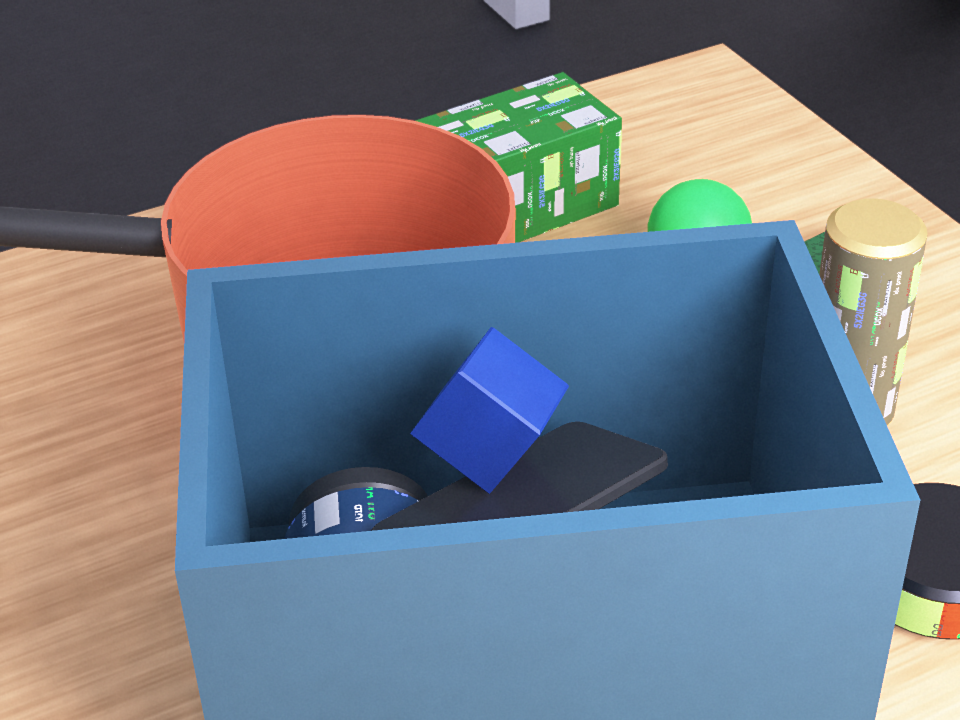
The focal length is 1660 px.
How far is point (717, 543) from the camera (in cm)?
67.7
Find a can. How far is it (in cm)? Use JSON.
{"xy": [875, 286], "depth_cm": 88.0}
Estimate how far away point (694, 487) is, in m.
0.92
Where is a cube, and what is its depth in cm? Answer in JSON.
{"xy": [490, 410], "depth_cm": 77.3}
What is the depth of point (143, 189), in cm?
244.6
